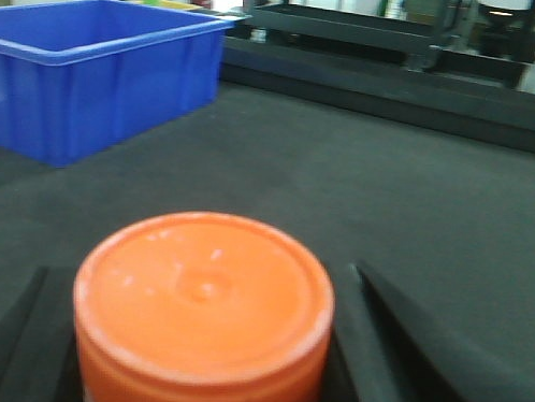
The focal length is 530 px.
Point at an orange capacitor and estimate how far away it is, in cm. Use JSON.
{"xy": [204, 302], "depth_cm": 8.8}
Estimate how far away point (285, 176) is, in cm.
79.2
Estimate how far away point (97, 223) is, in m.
0.642
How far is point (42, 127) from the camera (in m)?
0.759
